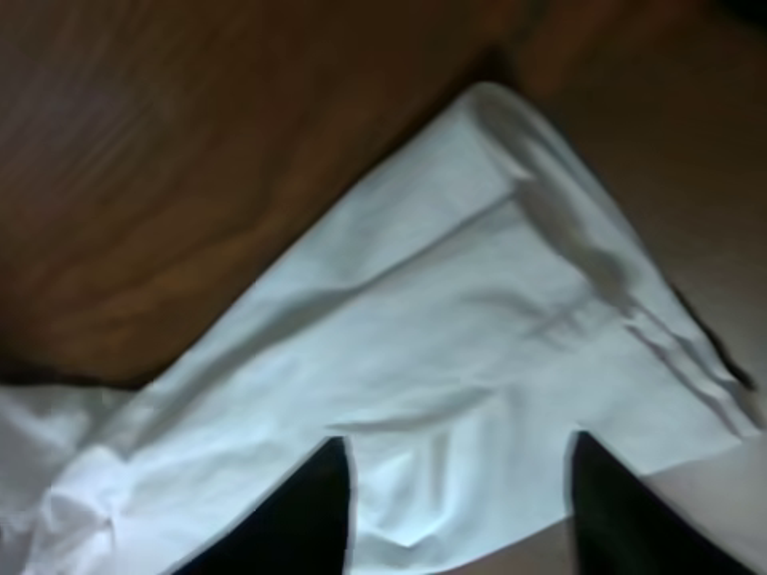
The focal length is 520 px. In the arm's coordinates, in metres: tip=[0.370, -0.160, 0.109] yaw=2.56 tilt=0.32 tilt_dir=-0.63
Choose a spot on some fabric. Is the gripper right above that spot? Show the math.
Fabric: pixel (462, 328)
Where the gripper would land: (551, 267)
Offset right in the picture ≈ -0.034 m
Offset up in the picture ≈ -0.031 m
Picture right, in the arm's axes = (cos(yaw), sin(yaw)) = (cos(2.56), sin(2.56)) = (-0.836, 0.549)
Picture up, in the arm's axes = (-sin(yaw), cos(yaw)) = (-0.549, -0.836)
Move = offset right × picture right + offset up × picture up = -0.034 × (-0.836, 0.549) + (-0.031) × (-0.549, -0.836) = (0.045, 0.007) m
Goal = tip + move = (0.370, -0.160) + (0.045, 0.007) = (0.415, -0.153) m
Length of the move = √(0.045² + 0.007²) = 0.046 m
Lined up (within 0.02 m)? 0.046 ≥ 0.02, so no
